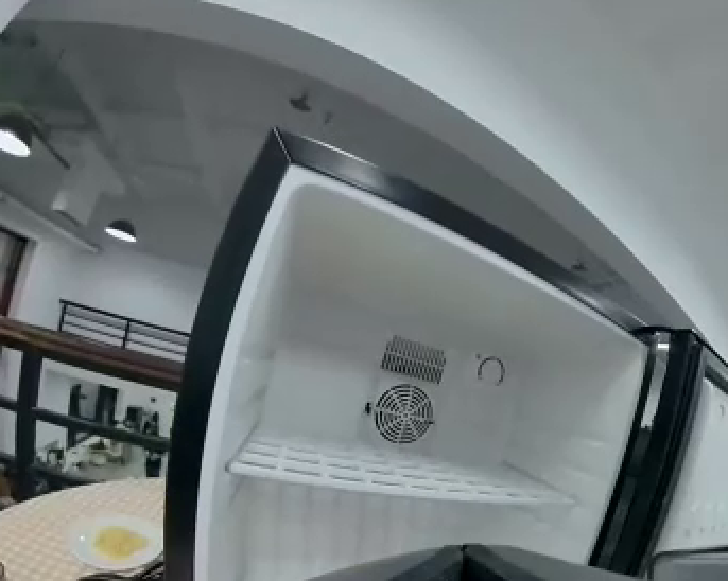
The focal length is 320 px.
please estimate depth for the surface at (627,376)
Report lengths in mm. About 256 mm.
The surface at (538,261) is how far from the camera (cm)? It's about 22.3 cm away.
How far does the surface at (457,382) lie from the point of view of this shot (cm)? About 41.2 cm.
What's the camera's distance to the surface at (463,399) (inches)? Looks like 16.1 in.
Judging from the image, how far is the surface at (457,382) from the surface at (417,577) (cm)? Estimated: 36.8 cm.
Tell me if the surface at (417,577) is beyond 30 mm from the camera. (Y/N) Y
